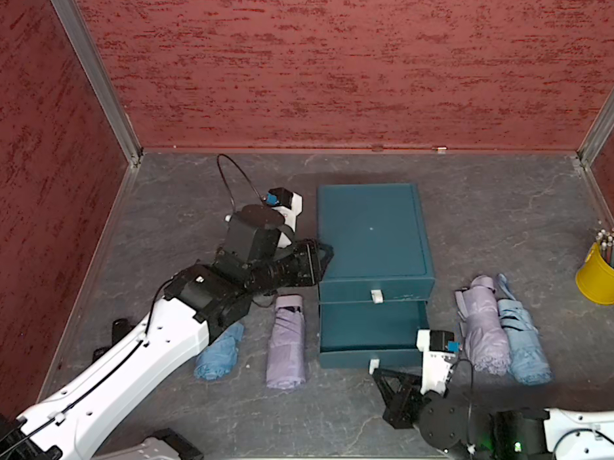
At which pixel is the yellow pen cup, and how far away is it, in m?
(602, 282), 0.921 m
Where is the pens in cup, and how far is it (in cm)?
(611, 241), 85.5 cm
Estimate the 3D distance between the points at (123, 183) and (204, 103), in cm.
30.7
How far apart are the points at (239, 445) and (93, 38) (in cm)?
86.5
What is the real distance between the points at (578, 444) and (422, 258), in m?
0.327
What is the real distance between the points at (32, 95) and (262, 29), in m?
0.450
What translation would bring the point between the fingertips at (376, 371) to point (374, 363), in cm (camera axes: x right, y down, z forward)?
-0.1, -0.9, 1.3
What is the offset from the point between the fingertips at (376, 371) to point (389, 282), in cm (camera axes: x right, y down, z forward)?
2.3, -14.1, 0.9
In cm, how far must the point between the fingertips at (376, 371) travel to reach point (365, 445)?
14.8
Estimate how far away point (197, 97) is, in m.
1.139
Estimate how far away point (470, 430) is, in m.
0.547
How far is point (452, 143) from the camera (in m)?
1.262
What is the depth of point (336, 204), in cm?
84.2
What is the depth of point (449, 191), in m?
1.160
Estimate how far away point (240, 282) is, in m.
0.585
